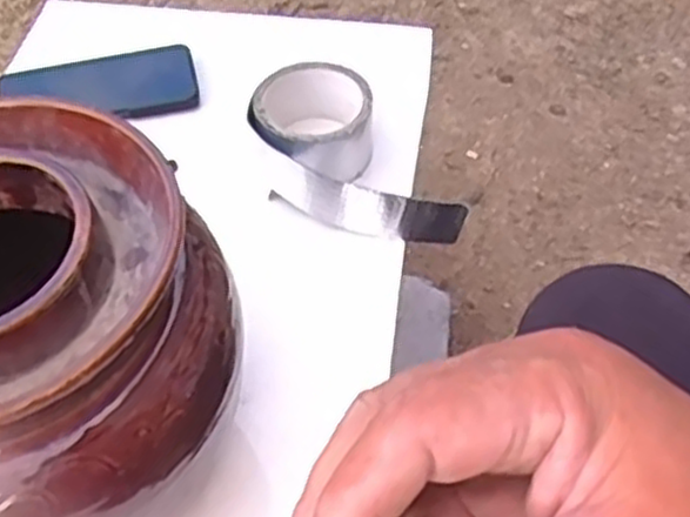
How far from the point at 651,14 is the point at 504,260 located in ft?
1.957

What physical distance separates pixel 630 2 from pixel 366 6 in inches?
17.07

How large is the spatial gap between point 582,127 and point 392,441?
1.099m

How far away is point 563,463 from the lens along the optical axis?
0.657ft

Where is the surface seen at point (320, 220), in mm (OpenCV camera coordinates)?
(-18, -28, 629)

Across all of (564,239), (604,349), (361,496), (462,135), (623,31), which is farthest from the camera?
(623,31)

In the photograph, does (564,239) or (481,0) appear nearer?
(564,239)

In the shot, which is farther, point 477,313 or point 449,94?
point 449,94

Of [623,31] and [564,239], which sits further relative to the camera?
[623,31]

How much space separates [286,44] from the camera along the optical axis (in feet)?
2.487

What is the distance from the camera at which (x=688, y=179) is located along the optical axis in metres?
1.156

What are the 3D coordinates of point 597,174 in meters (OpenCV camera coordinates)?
(0.338, -0.113, 1.156)

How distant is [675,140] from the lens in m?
1.208

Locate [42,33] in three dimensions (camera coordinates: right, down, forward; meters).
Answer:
(-0.270, -0.201, 0.768)

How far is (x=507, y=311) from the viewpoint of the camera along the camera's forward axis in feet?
3.357

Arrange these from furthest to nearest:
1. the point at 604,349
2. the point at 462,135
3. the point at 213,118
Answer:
the point at 462,135
the point at 213,118
the point at 604,349

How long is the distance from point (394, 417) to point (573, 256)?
91.1cm

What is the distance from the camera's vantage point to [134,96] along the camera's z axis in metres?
0.711

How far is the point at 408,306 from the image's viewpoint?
969 millimetres

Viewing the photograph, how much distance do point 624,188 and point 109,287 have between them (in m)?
0.904

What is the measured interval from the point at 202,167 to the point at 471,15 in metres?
0.846

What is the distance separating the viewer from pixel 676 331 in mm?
489

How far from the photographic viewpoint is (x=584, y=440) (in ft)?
0.653
